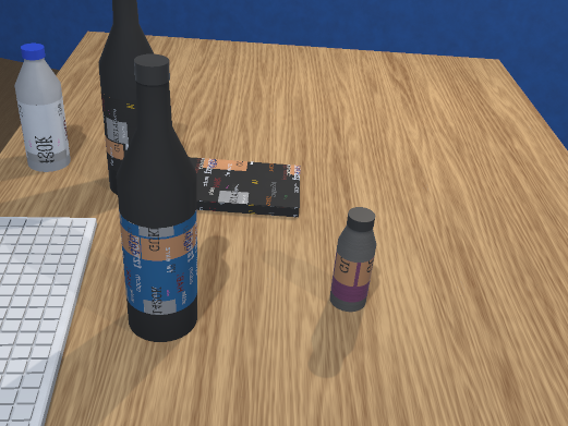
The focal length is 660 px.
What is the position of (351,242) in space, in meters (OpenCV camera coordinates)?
(0.074, 0.032, 0.726)

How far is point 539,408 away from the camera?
2.206 feet

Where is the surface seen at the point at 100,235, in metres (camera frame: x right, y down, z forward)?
(-0.238, 0.030, 0.864)

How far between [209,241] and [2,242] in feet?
0.827

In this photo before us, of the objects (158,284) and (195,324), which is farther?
(195,324)

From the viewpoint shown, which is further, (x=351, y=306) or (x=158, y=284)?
(x=351, y=306)

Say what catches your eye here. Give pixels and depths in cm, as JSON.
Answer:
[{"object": "bottle", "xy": [41, 112], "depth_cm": 93.4}, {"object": "keyboard", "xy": [8, 345], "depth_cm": 67.5}, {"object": "book", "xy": [248, 186], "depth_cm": 96.2}]

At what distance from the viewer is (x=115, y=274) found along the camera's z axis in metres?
0.802

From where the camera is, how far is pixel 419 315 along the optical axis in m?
0.778

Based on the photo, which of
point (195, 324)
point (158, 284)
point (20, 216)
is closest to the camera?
point (158, 284)

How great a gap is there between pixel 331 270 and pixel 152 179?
31.0 centimetres

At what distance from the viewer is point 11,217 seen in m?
0.861

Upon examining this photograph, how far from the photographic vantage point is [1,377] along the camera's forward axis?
63.9 cm

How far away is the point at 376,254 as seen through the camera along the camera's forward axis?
2.863ft

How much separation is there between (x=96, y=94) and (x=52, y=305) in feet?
1.961

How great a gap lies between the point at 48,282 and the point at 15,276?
0.131 ft

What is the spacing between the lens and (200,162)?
101.0cm

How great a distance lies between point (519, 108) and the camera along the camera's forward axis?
130.9cm
